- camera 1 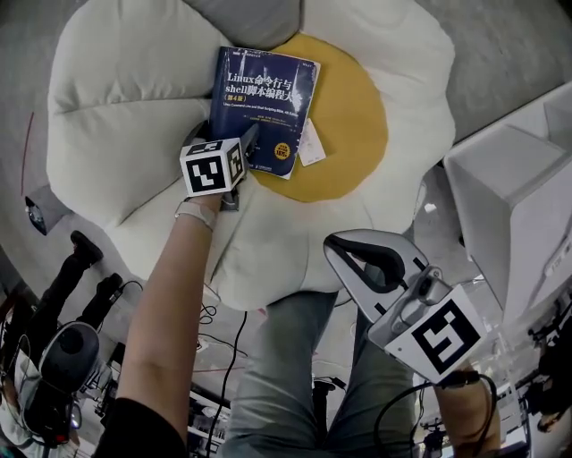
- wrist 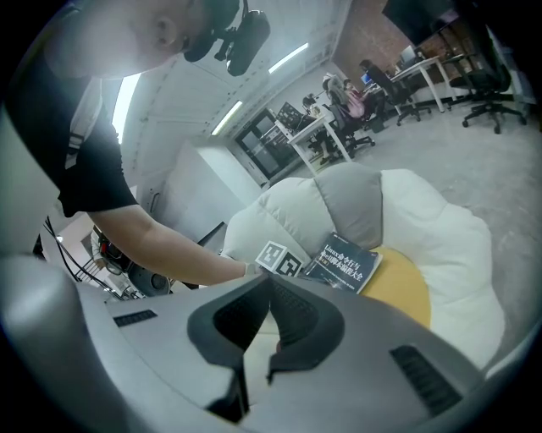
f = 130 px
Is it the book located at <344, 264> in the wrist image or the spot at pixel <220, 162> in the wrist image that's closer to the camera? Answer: book located at <344, 264> in the wrist image
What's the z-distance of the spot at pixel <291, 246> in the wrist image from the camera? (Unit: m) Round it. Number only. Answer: 0.4
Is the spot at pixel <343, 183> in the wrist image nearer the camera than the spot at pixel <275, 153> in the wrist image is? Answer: Yes.
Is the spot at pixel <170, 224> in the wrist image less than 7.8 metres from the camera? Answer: Yes.
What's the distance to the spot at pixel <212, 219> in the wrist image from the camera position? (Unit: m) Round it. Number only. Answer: 4.0
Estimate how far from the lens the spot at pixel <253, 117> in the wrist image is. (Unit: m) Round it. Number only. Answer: 4.1
